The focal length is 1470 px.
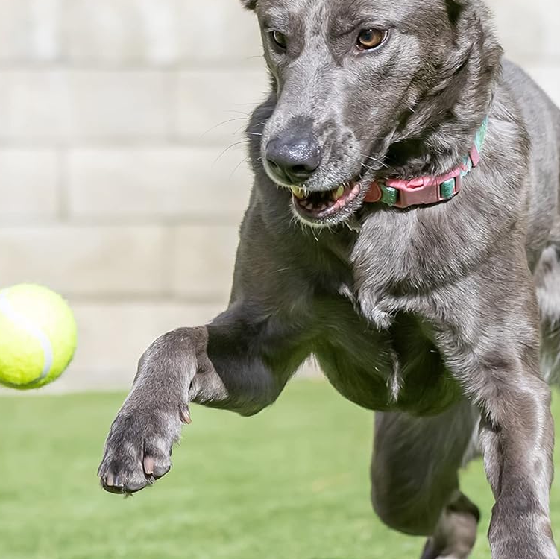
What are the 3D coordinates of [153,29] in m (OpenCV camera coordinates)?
(-0.68, -1.35, 7.90)

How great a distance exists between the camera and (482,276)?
3.00m

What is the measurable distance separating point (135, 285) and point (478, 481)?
9.34ft

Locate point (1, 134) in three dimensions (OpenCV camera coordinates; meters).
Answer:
(-1.49, -0.78, 7.94)

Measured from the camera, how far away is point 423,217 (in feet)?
9.96

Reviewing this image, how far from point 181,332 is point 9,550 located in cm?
199

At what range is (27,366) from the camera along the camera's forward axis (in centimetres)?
323

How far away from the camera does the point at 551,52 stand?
783 centimetres

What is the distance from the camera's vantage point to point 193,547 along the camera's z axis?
4.66m

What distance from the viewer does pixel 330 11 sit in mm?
2965

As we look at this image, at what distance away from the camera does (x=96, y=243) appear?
7989mm

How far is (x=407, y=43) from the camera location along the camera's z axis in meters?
2.99

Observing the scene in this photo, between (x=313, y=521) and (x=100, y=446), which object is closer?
(x=313, y=521)

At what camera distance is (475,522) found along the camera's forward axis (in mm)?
3930

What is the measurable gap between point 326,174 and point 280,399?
500 cm

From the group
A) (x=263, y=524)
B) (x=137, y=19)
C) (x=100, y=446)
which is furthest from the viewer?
(x=137, y=19)

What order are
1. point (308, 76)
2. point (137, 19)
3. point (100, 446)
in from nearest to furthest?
point (308, 76), point (100, 446), point (137, 19)

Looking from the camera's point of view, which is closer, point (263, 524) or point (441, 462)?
point (441, 462)

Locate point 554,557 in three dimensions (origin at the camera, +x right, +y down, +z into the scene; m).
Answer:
(0.50, 0.51, 2.68)

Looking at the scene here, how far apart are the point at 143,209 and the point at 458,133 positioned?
5.02 metres

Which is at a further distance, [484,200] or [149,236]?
[149,236]

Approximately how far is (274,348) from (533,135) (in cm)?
82

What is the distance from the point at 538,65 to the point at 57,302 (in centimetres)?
499
